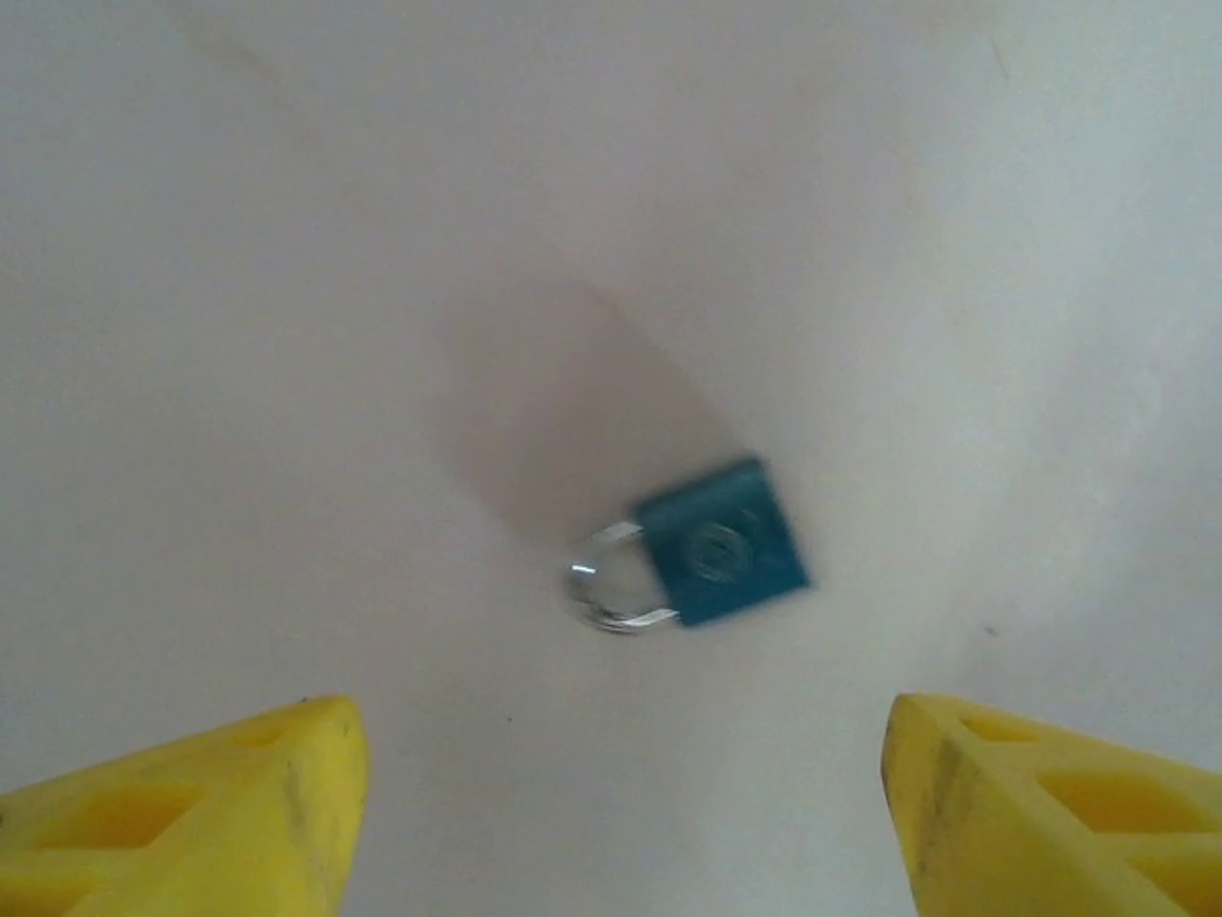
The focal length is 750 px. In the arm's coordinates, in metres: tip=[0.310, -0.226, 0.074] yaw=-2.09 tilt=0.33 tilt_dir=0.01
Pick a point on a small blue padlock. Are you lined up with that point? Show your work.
Small blue padlock: pixel (716, 547)
Where the gripper would land: (662, 617)
Gap right in the picture ~ 0.009 m
Gap up in the picture ~ 0.013 m
Picture right, in the arm's axes = (cos(yaw), sin(yaw)) = (cos(-2.09), sin(-2.09)) = (-0.496, -0.868)
Picture up, in the arm's axes = (-sin(yaw), cos(yaw)) = (0.868, -0.496)
Move = gap right * picture right + gap up * picture up = 0.009 * (-0.496, -0.868) + 0.013 * (0.868, -0.496) = (0.007, -0.014) m
Target = tip + move = (0.310, -0.226) + (0.007, -0.014) = (0.317, -0.240) m
Distance to move = sqrt(0.007**2 + (-0.014)**2) = 0.016 m
Lined up (within 0.02 m)? 0.016 < 0.02, so yes
